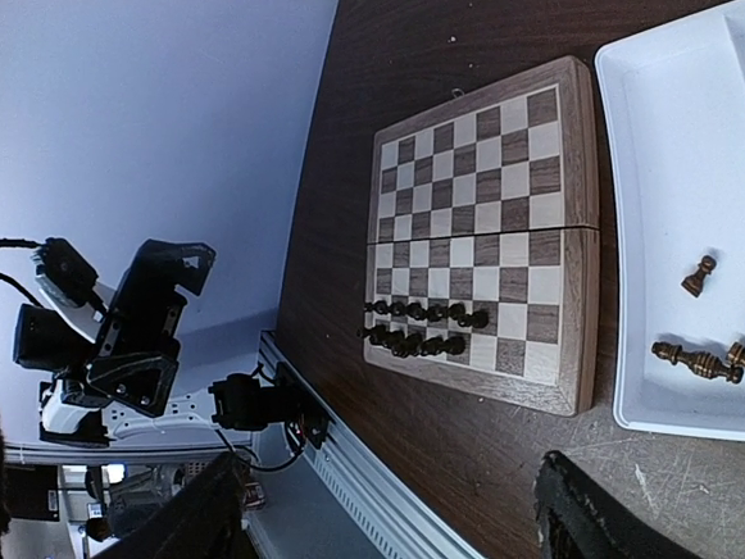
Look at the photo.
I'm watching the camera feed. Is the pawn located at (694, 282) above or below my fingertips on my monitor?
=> In the picture, the pawn located at (694, 282) is above the fingertips.
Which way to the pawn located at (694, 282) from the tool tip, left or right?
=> Right.
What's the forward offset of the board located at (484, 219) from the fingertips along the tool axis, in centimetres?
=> Something like 29.7 centimetres.
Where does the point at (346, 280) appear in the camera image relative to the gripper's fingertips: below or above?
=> The point at (346, 280) appears above the gripper's fingertips in the camera image.
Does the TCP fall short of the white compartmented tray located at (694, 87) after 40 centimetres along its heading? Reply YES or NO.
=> NO
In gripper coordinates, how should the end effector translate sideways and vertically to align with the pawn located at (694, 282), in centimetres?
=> To center the pawn located at (694, 282) on the tool axis, the gripper moves 20.0 centimetres to the right and 2.7 centimetres down.
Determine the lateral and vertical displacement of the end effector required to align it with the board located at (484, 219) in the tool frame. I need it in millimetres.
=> To line the gripper up with the board located at (484, 219) in its own frame, it should move 87 millimetres to the right and 43 millimetres down.
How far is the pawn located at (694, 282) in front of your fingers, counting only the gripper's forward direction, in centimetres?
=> 14.3 centimetres.
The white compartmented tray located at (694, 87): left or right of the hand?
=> From what I can see, right.
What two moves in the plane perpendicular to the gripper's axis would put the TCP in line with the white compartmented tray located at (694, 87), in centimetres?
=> The in-plane displacement from the gripper axis to the white compartmented tray located at (694, 87) amounts to 22.2 centimetres to the right and 9.5 centimetres up.
